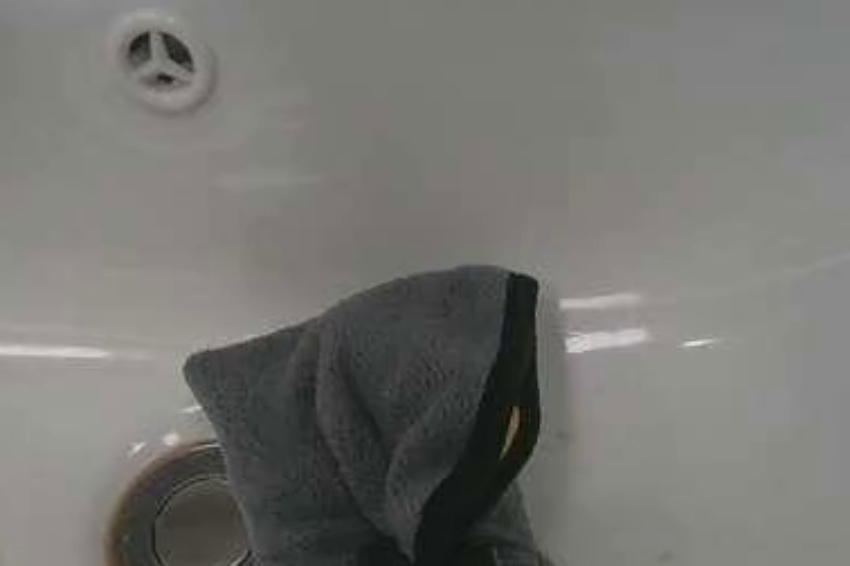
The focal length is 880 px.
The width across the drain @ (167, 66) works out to 0.029 m.
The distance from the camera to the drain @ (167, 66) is 0.244 m.
